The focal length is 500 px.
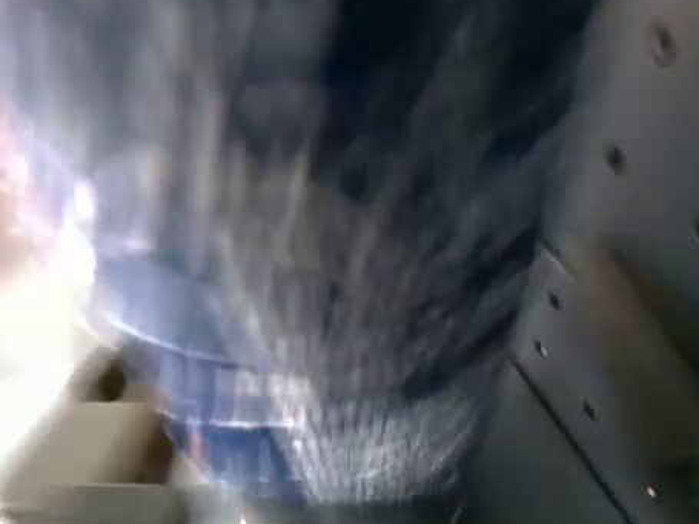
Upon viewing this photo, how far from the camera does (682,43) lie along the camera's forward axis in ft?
0.295

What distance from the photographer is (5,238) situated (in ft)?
0.898

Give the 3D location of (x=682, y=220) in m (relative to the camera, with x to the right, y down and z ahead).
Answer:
(0.067, -0.008, 0.100)

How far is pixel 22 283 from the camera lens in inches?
9.81

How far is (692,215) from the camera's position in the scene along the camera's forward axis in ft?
0.319

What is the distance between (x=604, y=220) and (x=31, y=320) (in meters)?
0.237

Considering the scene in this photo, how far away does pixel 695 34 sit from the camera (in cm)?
8.8

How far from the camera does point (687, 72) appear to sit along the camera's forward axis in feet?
0.298

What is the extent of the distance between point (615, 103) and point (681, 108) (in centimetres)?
1.5

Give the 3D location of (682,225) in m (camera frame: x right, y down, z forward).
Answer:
(0.068, -0.008, 0.100)

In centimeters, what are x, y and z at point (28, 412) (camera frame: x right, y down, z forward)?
(-12.5, 5.9, 19.9)

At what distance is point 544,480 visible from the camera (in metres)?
0.166

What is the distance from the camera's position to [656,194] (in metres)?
0.104

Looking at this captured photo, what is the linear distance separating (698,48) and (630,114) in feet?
0.060

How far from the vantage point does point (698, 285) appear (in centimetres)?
9.8
